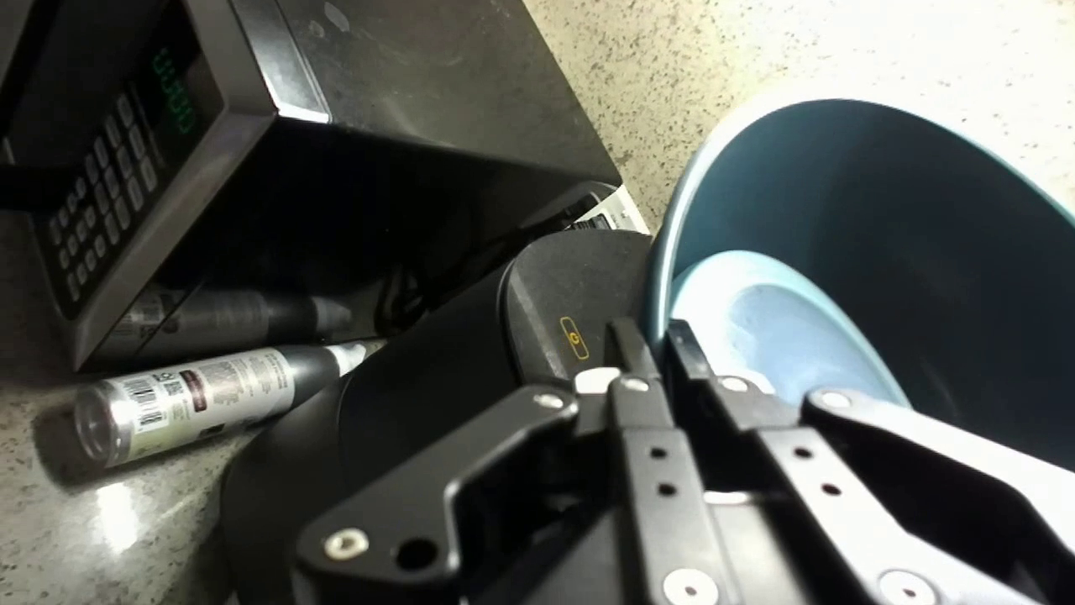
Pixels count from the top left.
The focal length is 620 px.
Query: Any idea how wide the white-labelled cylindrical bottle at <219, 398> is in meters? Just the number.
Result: 0.050
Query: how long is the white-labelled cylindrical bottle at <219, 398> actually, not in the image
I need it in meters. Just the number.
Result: 0.219
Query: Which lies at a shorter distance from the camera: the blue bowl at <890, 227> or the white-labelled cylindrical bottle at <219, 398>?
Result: blue bowl
